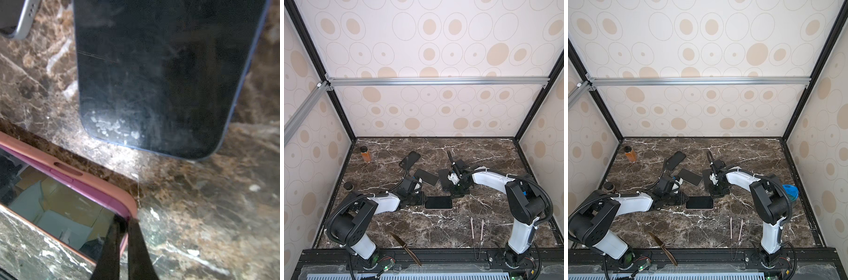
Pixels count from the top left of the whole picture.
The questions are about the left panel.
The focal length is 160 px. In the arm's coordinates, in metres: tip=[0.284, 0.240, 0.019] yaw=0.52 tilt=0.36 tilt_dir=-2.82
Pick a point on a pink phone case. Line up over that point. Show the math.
Pink phone case: pixel (35, 151)
Going straight down, the gripper lands at: (130, 207)
Offset right in the picture ~ -0.067 m
Offset up in the picture ~ 0.034 m
Picture right, in the arm's axes = (cos(yaw), sin(yaw)) = (cos(0.52), sin(0.52)) = (0.868, 0.497)
Picture up, in the arm's axes = (-sin(yaw), cos(yaw)) = (-0.497, 0.868)
Move = offset right * picture right + offset up * picture up = -0.067 * (0.868, 0.497) + 0.034 * (-0.497, 0.868) = (-0.075, -0.004) m
New position = tip + move = (0.284, 0.240) + (-0.075, -0.004) = (0.209, 0.236) m
Distance to move = sqrt((-0.075)**2 + (-0.004)**2) = 0.075 m
Lined up before the move (within 0.02 m)? 0.075 >= 0.02, so no
